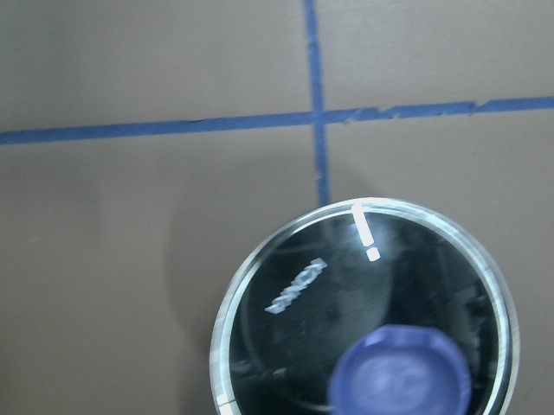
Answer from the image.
Input: From the camera, how far is the point at (515, 41)? I need it in mm. Roughly is fine.
Output: It's 327 mm away.
Input: Estimate the camera's range to the point at (85, 351). I need it in mm. Roughly is fine.
Output: Looks like 306 mm.
Input: How far does the point at (360, 51) lie from the point of view of this shot? I need it in mm. Roughly is fine.
Output: That's 318 mm.
